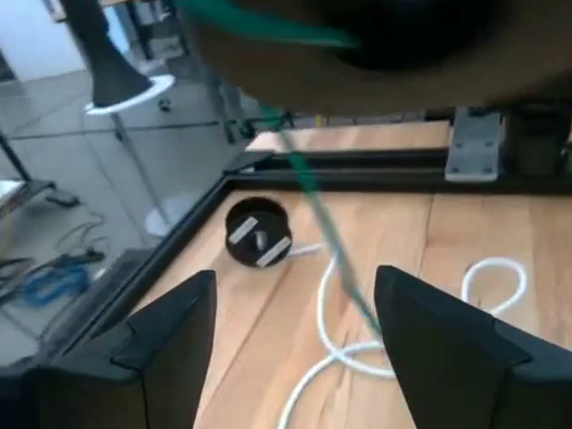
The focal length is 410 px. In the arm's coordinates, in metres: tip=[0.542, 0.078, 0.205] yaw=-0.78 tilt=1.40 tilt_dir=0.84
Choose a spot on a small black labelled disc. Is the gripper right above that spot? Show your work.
Small black labelled disc: at (259, 232)
Going straight down, the gripper lands: below the picture
Offset right in the picture: about -0.052 m
Offset up in the picture: about 0.256 m
Picture right, in the arm's axes = (cos(yaw), sin(yaw)) = (cos(-0.78), sin(-0.78)) = (0.711, -0.703)
Picture up, in the arm's axes = (-sin(yaw), cos(yaw)) = (0.703, 0.711)
Move = offset right * picture right + offset up * picture up = -0.052 * (0.711, -0.703) + 0.256 * (0.703, 0.711) = (0.143, 0.219) m
New position = tip + move = (0.542, 0.078) + (0.143, 0.219) = (0.685, 0.297) m
Distance to move = sqrt(0.143^2 + 0.219^2) = 0.262 m
Lined up (within 0.02 m)? 0.262 >= 0.02, so no
